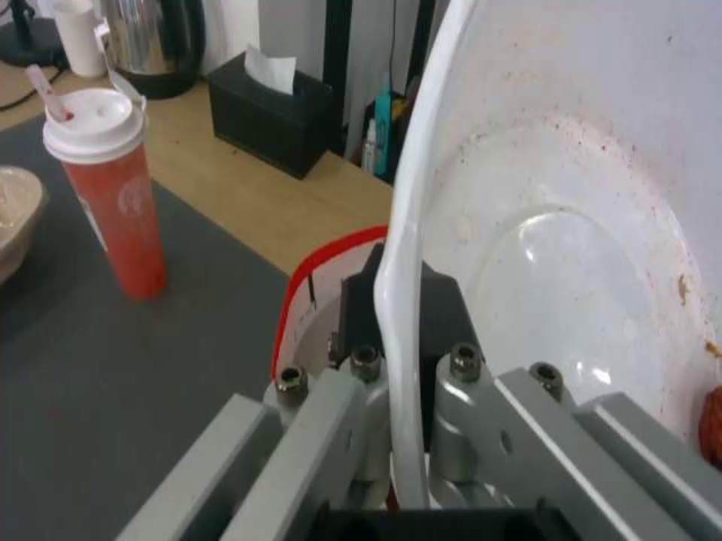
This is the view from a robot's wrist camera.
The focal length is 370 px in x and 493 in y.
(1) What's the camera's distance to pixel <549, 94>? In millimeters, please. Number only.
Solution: 168
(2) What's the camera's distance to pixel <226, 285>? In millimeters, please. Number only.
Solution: 525
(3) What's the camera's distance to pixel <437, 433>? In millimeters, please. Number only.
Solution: 95
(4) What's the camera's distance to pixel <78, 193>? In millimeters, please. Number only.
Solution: 386
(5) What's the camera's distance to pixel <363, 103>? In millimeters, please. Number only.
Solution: 1026
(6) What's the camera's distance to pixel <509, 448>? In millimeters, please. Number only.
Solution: 78
